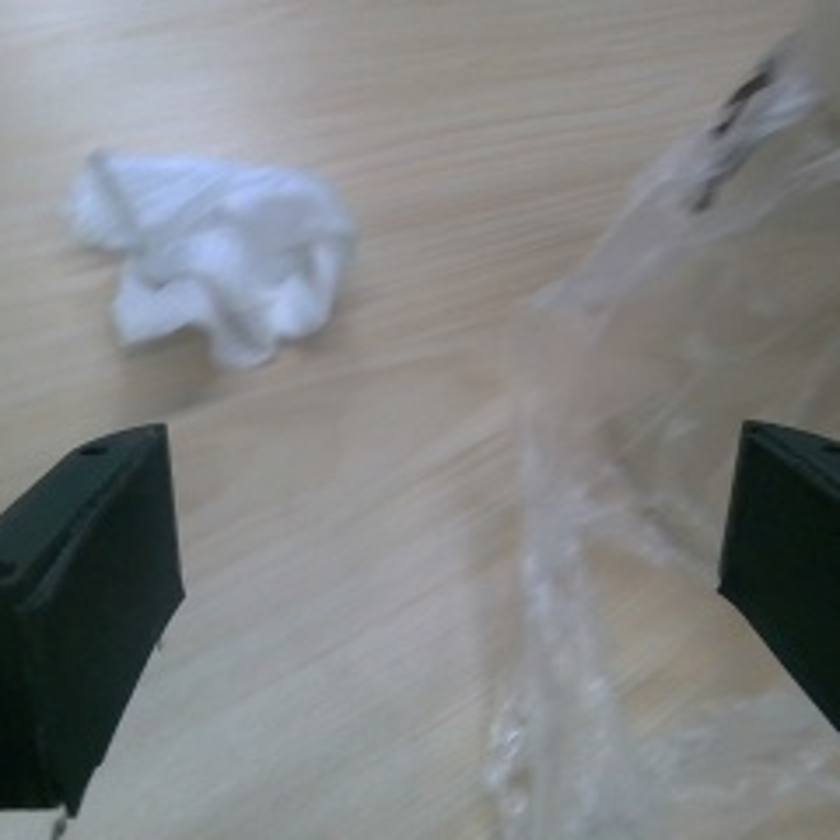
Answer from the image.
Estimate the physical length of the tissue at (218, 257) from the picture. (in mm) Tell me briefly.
close to 89 mm

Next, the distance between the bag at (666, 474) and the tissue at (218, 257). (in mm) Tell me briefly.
Roughly 143 mm.

